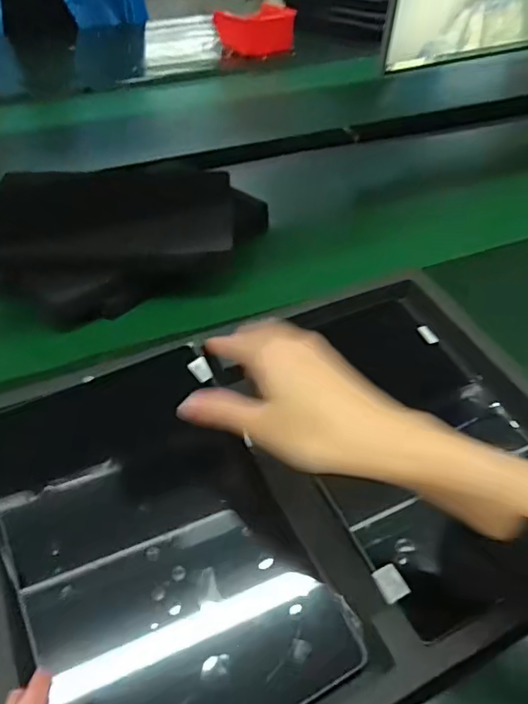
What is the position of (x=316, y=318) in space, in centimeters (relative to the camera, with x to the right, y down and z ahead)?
(4.9, -3.1, 51.3)

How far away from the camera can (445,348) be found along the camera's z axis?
48.9cm

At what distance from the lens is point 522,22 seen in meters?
0.872

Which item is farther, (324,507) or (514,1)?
(514,1)

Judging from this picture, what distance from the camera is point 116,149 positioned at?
1142 mm

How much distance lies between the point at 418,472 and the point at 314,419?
0.189 feet

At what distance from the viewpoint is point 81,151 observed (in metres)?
1.111

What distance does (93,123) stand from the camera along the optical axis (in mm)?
1097

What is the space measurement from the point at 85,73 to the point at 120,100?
325mm

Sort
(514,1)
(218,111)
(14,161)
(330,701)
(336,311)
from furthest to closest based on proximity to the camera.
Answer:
(218,111)
(14,161)
(514,1)
(336,311)
(330,701)

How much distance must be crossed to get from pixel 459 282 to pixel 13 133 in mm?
849

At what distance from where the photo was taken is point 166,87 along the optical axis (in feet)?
3.646

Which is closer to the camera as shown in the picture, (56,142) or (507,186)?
(507,186)

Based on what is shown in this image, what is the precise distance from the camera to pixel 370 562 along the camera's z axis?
358 mm

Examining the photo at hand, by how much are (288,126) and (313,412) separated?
1.070 meters

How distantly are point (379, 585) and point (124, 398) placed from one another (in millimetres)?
453

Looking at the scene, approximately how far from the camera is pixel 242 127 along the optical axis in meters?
1.188

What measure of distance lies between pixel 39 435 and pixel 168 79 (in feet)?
2.674

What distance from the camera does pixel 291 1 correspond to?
133.7 centimetres

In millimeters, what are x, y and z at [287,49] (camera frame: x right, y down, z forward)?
(51, -647, 1168)

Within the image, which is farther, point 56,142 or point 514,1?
point 56,142

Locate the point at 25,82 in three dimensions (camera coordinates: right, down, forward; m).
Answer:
(-0.598, -0.676, 1.369)

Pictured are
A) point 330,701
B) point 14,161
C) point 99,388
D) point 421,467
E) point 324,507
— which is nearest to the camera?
point 421,467
